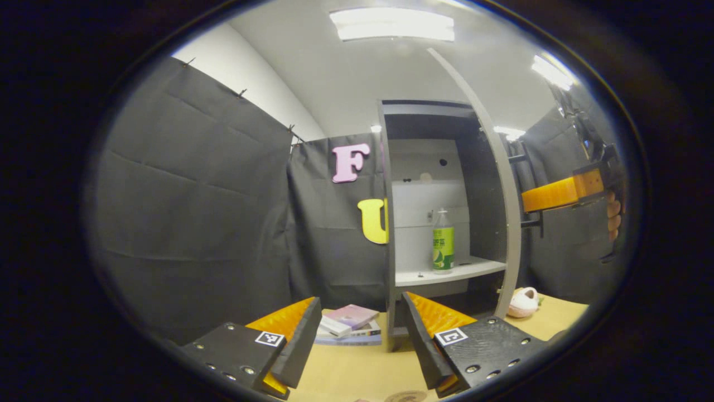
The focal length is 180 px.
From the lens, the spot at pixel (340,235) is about 1132 millimeters away.
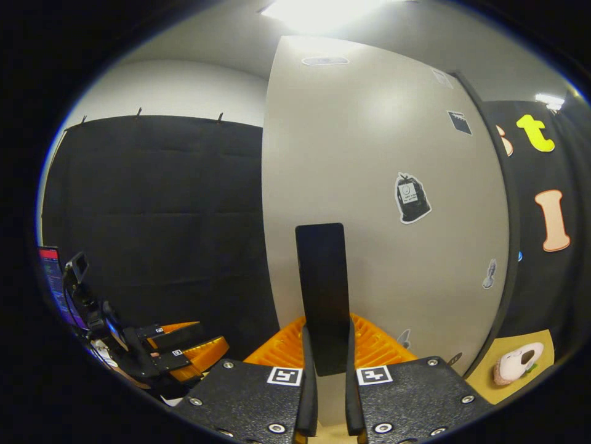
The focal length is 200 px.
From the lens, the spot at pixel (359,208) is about 141 millimeters away.
